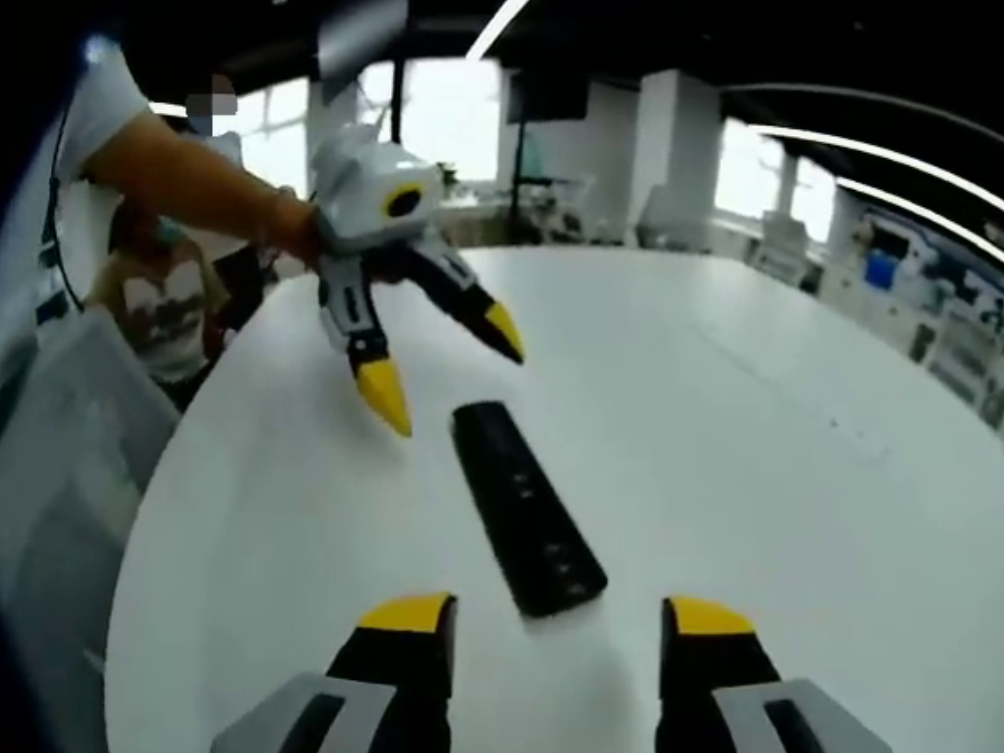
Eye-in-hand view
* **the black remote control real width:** 3.9 cm
